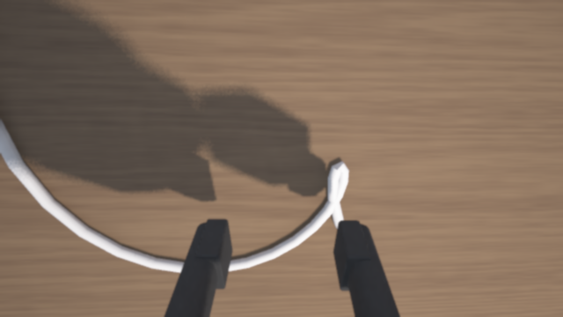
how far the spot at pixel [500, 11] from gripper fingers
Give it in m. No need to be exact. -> Around 0.16 metres.
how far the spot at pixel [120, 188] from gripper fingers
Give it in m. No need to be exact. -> Around 0.10 metres.
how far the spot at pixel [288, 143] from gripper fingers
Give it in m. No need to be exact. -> Around 0.05 metres.
